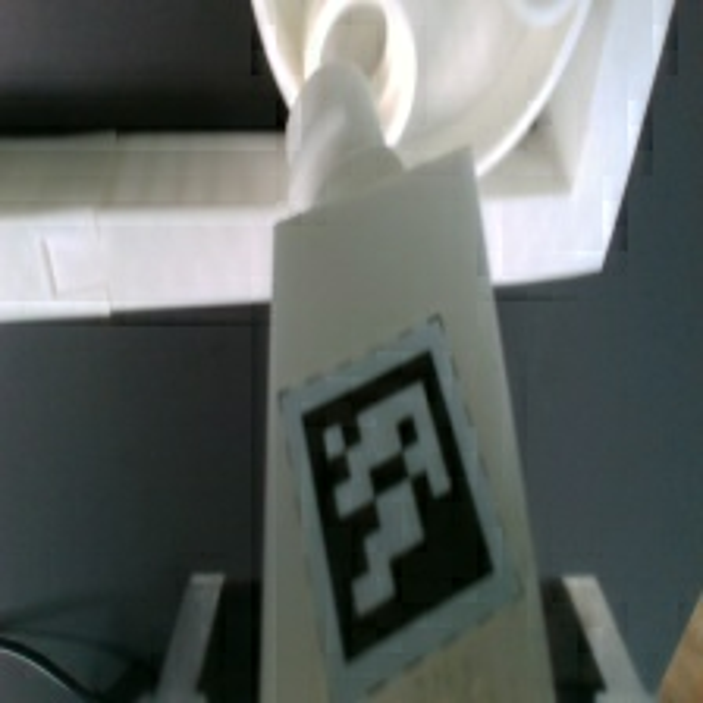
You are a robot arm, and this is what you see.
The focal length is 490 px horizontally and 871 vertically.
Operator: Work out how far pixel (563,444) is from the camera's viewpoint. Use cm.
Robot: 26.2
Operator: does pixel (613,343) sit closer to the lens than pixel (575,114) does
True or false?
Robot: false
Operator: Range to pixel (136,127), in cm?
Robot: 16.8
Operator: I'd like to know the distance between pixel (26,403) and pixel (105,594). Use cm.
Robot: 7.5
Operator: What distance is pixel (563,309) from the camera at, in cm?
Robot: 22.8
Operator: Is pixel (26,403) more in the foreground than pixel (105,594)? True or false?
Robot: true
